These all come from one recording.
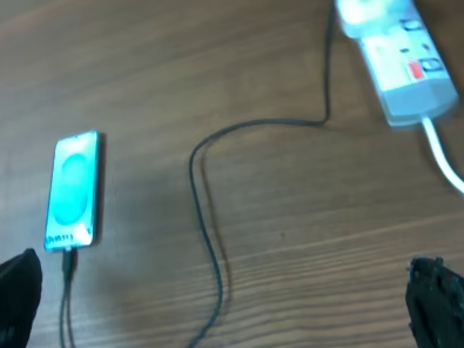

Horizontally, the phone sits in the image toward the left.
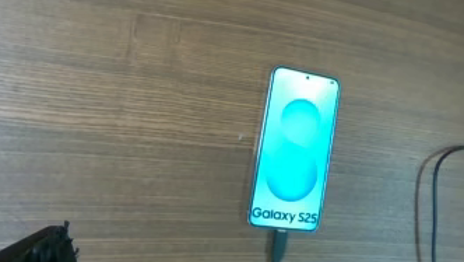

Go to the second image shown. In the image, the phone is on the right.
